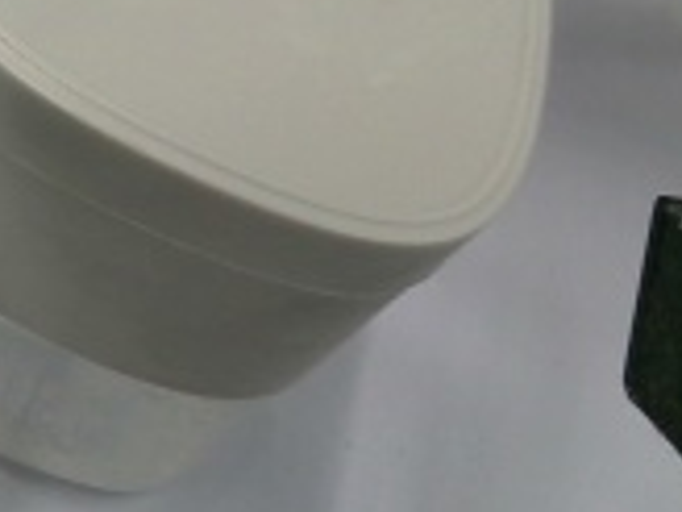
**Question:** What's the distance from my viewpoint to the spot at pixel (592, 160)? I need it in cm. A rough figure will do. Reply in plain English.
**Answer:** Along the camera's viewing axis, the spot at pixel (592, 160) is 29 centimetres out.

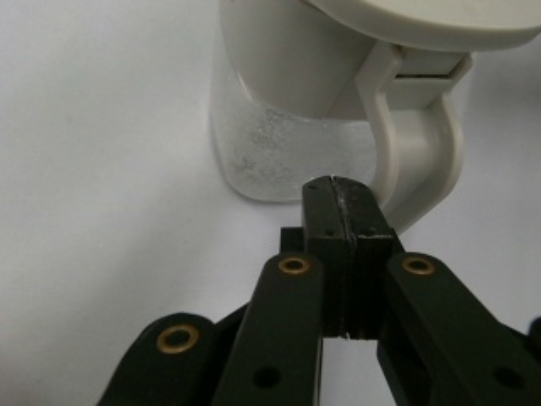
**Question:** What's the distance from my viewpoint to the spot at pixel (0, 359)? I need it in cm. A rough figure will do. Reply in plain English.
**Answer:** Along the camera's viewing axis, the spot at pixel (0, 359) is 13 centimetres out.

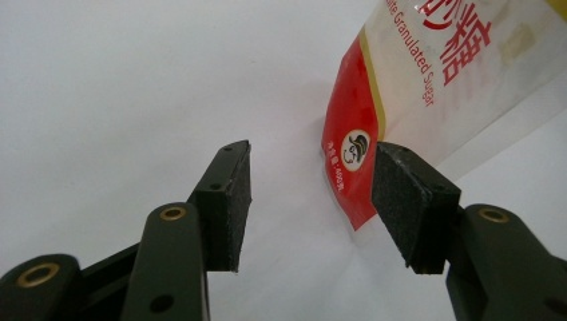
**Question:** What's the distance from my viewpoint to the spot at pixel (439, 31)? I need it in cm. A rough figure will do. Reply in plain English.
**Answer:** Along the camera's viewing axis, the spot at pixel (439, 31) is 11 centimetres out.

